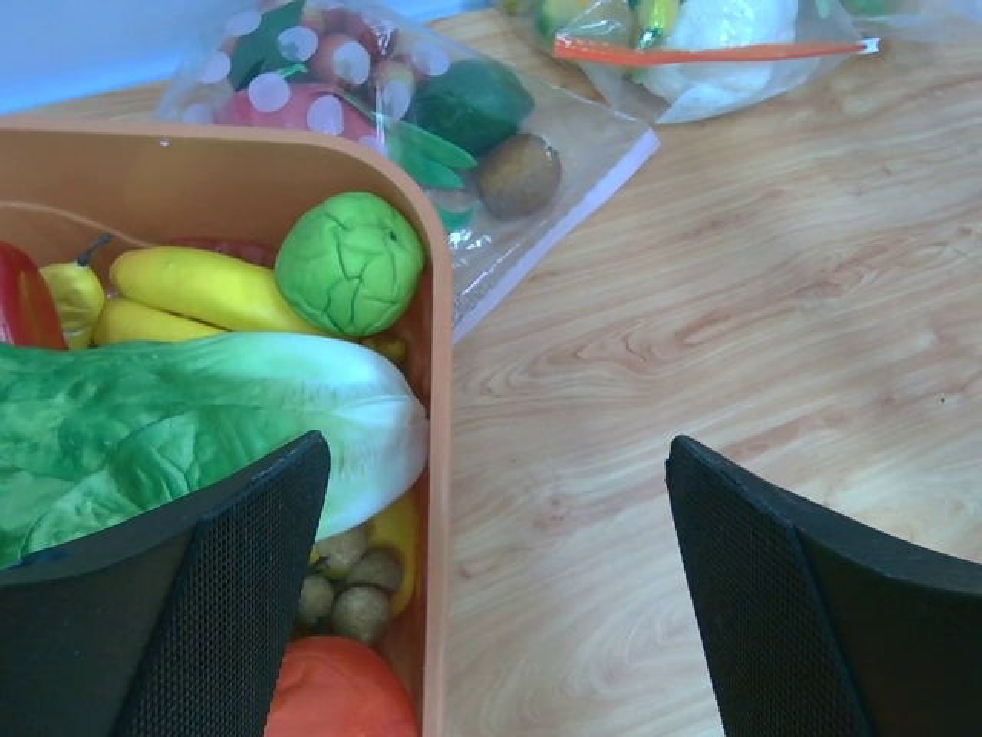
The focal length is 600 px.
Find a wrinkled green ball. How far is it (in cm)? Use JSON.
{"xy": [350, 264], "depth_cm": 26.9}
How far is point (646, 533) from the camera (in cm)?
41.7
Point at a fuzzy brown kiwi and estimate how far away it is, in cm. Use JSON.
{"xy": [517, 174], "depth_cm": 43.4}
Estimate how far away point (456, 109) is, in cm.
42.2
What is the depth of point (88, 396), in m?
0.202
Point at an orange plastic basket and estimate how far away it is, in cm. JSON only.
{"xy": [438, 384], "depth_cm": 26.0}
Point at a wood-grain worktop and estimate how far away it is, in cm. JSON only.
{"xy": [737, 338], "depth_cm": 46.4}
